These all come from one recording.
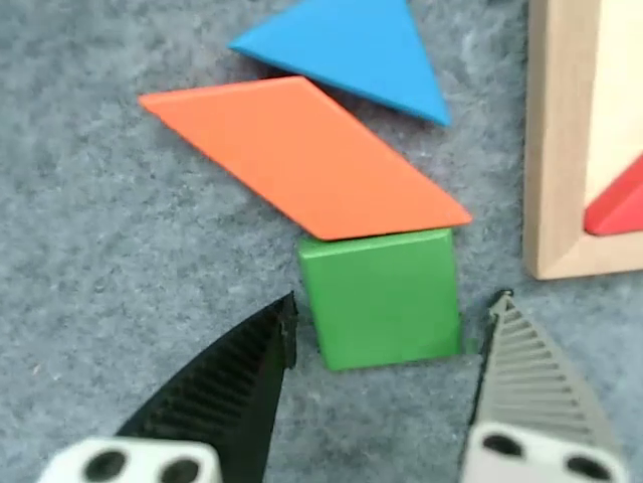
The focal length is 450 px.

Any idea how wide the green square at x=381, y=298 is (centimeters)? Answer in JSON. {"answer_cm": 3.4}
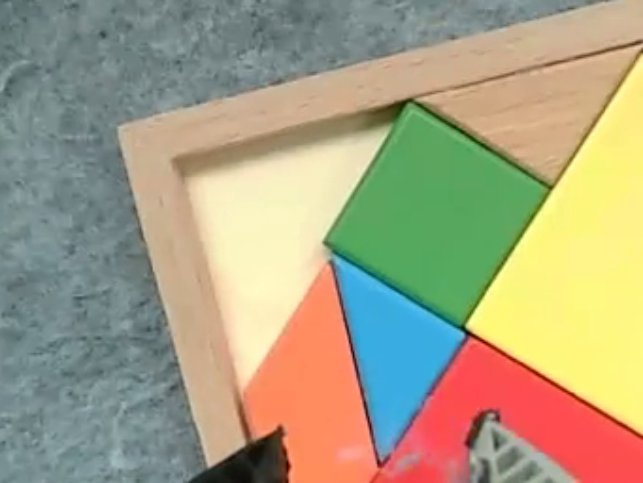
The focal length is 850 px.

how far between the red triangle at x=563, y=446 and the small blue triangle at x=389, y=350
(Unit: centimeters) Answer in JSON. {"answer_cm": 4.3}
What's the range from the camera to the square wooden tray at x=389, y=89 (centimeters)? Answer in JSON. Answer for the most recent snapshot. {"answer_cm": 17.7}
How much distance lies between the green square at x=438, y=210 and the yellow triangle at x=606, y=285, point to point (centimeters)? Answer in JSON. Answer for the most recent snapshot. {"answer_cm": 3.9}
